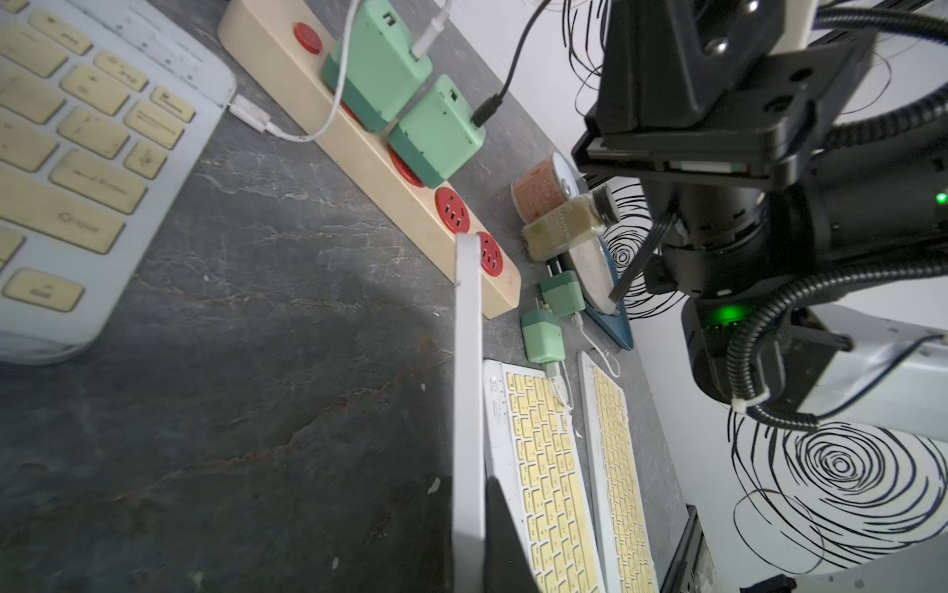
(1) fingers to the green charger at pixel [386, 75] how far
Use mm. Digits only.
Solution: 182
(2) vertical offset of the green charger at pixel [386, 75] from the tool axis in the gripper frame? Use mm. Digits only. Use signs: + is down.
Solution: -108
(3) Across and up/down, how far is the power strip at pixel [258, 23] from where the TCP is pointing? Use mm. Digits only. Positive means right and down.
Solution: (-106, -129)
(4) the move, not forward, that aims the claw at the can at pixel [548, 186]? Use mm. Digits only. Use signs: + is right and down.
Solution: (93, -22)
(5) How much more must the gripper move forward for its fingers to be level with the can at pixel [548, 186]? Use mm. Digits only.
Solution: 351
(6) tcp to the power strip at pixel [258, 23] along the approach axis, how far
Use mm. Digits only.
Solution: 144
